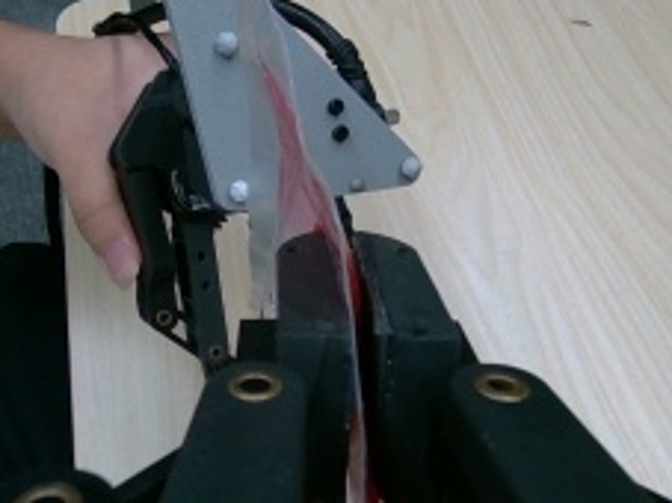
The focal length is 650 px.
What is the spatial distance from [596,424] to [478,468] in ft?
0.989

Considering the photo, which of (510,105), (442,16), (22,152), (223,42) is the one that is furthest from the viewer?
(22,152)

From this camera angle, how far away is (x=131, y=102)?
0.228 metres

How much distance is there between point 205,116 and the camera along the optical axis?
156 millimetres

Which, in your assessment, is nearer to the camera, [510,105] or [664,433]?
[664,433]

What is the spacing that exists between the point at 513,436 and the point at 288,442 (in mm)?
22

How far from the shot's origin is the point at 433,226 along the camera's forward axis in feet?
1.273

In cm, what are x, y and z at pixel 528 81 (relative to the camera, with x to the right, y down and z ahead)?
(13.1, -11.7, 45.1)

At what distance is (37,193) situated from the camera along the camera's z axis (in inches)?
43.04

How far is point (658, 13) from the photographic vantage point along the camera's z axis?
490 millimetres

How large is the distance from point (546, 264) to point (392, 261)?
30.3cm

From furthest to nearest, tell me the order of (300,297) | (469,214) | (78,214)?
(469,214), (78,214), (300,297)

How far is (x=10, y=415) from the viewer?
388 millimetres

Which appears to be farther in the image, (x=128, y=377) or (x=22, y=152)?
(x=22, y=152)

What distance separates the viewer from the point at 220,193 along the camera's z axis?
161 millimetres

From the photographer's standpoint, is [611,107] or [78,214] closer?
[78,214]

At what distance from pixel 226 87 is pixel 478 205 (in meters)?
0.266

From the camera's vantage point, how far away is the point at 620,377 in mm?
348

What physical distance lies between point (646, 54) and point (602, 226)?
15.7 cm

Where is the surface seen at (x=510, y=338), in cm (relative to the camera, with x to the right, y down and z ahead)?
(9.3, 4.7, 35.5)

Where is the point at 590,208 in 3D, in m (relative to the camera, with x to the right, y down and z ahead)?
(0.153, -0.026, 0.400)

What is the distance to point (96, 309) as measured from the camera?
349mm

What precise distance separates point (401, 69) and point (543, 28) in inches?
4.48
